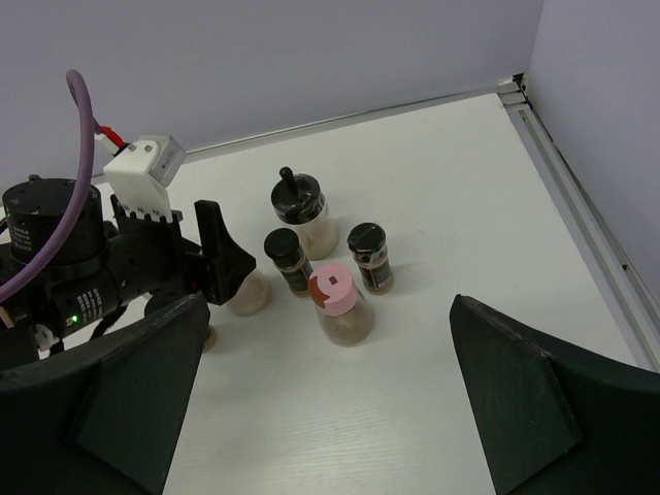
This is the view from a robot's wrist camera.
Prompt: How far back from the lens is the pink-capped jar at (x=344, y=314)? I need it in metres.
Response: Its depth is about 0.424 meters.

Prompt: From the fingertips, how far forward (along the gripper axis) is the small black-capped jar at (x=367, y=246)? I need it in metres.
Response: 0.198 meters.

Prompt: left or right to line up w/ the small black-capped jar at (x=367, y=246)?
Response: Right, as far as I can tell.

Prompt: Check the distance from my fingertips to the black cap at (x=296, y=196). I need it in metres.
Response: My estimate: 0.338 meters.

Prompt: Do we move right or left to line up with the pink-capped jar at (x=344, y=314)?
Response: Hmm, right.

